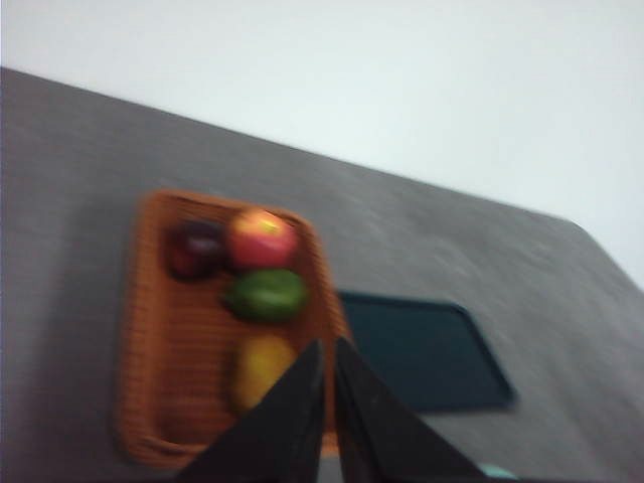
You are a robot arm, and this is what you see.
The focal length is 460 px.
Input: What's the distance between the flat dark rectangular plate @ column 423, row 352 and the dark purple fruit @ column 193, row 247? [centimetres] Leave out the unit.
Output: 30.2
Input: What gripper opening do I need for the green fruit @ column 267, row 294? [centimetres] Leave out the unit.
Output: 5.3
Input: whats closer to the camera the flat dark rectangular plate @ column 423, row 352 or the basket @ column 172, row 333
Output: basket
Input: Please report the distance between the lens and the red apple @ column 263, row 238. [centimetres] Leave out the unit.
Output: 47.4
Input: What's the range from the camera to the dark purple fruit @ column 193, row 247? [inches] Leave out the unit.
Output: 17.6
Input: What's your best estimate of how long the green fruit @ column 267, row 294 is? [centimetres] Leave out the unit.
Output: 8.1
